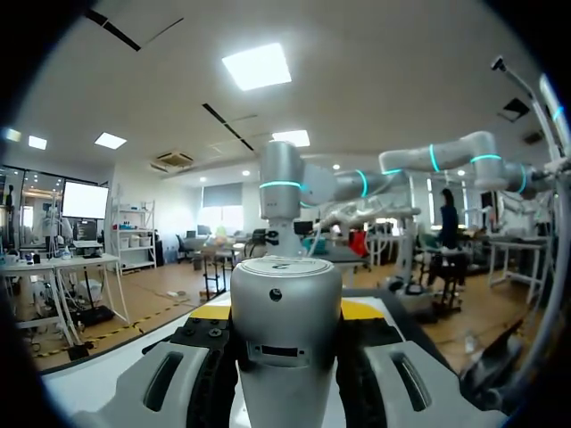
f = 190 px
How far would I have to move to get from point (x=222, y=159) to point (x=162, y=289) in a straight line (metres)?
3.04 m

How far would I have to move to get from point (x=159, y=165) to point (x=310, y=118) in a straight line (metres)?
3.71 m

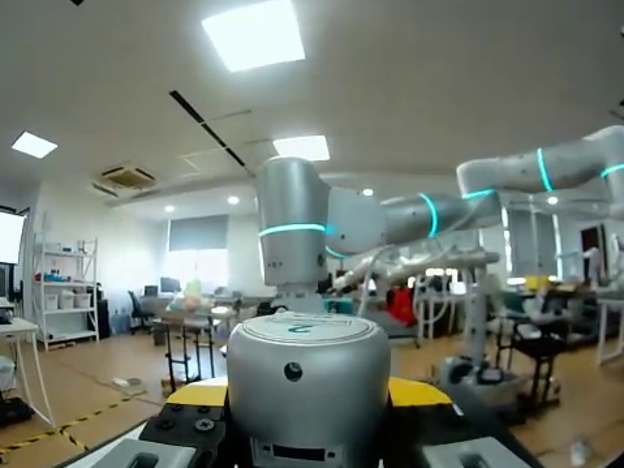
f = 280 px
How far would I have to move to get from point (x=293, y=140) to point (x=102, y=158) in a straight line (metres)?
2.54 m

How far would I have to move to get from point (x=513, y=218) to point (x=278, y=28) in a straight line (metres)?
4.96 m

